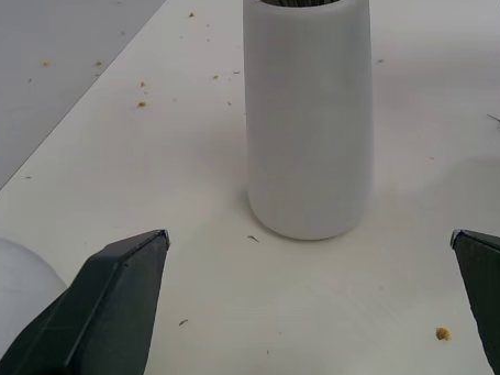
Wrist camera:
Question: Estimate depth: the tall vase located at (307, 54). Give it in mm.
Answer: 189 mm

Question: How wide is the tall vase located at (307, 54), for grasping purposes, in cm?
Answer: 6.9 cm

